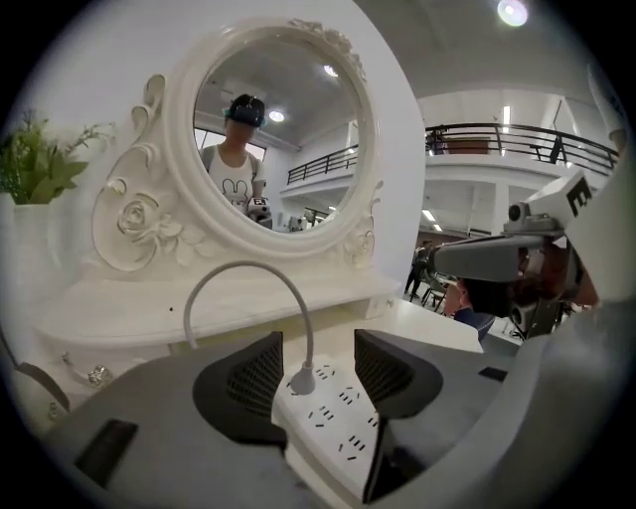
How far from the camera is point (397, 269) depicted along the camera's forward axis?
2.608 feet

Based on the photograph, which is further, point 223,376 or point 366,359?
point 366,359

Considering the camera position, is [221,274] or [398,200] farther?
[398,200]

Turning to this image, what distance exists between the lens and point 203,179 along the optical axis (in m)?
0.17

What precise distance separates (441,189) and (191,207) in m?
4.18

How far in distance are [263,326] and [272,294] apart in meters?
0.10

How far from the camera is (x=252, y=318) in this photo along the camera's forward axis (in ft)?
0.53

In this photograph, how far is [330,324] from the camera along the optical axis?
0.35 m

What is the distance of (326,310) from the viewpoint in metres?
0.40

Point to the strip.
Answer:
(337, 427)

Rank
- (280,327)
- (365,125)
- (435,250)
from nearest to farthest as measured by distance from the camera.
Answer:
(435,250) < (280,327) < (365,125)

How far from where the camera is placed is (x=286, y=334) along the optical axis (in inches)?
10.56

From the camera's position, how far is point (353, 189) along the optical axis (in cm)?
43.0

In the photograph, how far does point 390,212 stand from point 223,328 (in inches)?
25.52

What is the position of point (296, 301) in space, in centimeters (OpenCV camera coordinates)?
(-3.5, 7.0, 22.0)

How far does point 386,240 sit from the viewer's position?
60.0 centimetres

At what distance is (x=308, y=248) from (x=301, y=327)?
17.3 centimetres

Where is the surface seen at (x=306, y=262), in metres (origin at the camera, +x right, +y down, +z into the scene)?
(-0.030, 0.017, 0.342)
